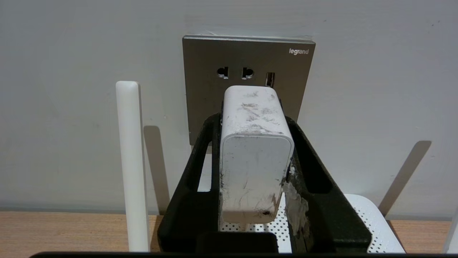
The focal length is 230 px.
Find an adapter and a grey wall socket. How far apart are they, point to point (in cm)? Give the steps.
Adapter: pixel (254, 151), depth ≈ 9.5 cm
Grey wall socket: pixel (207, 90), depth ≈ 16.4 cm
Difference in the image plane ≈ 4.5 cm
Depth difference = 16.4 - 9.5 = 6.9 cm
Distance = √(difference in the image plane² + depth difference²) = √(4.5² + 6.9²) = 8.2 cm
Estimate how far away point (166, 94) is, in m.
0.176
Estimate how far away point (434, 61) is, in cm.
16.4
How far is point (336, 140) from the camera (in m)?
0.201
